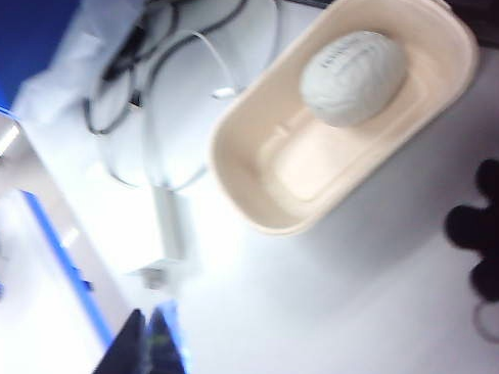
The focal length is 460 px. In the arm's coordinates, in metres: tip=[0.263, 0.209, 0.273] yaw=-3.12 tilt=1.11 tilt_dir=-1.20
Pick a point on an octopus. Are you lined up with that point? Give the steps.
Octopus: at (483, 236)
Going straight down, the gripper lands at: (411, 349)
Offset right in the image ~ 0.053 m
Offset up in the image ~ 0.049 m
Image right, in the arm's axes = (cos(yaw), sin(yaw)) = (cos(-3.12), sin(-3.12)) = (-1.000, -0.022)
Image up, in the arm's axes = (-sin(yaw), cos(yaw)) = (0.022, -1.000)
Move = offset right * image right + offset up * image up = 0.053 * (-1.000, -0.022) + 0.049 * (0.022, -1.000) = (-0.052, -0.050) m
New position = tip + move = (0.263, 0.209) + (-0.052, -0.050) = (0.211, 0.159) m
Distance to move = sqrt((-0.052)**2 + (-0.050)**2) = 0.072 m
Lined up (within 0.02 m)? 0.072 >= 0.02, so no
